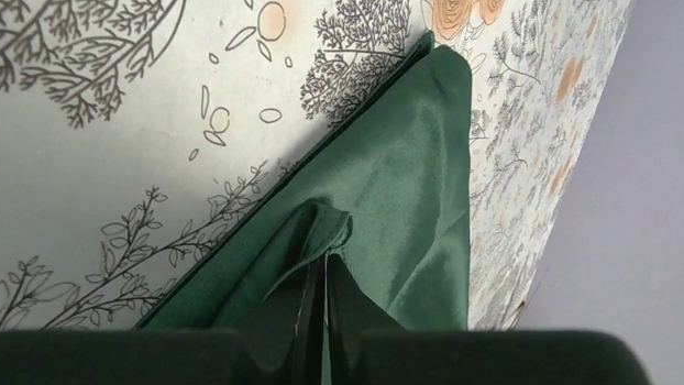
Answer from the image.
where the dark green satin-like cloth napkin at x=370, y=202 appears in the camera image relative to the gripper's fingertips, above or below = above
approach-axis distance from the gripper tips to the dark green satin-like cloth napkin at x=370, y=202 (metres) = 0.023
